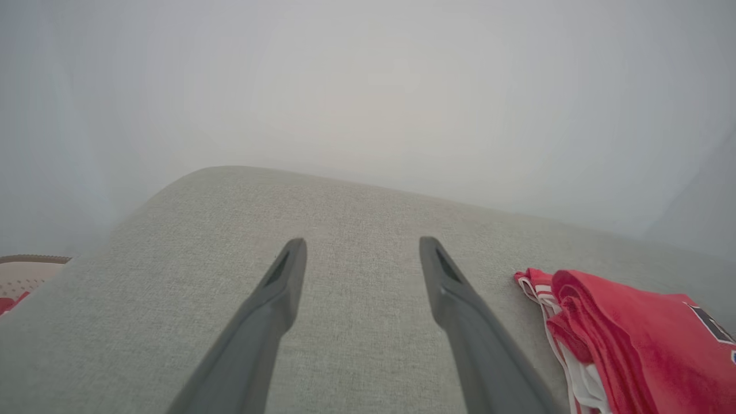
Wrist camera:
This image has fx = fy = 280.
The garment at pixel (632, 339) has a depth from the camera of 0.197 meters.
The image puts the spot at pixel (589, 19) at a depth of 0.464 meters.
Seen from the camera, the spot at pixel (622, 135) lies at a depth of 0.571 meters.
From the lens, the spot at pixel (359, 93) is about 0.529 meters away.
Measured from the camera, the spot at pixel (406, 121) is 0.554 meters away.
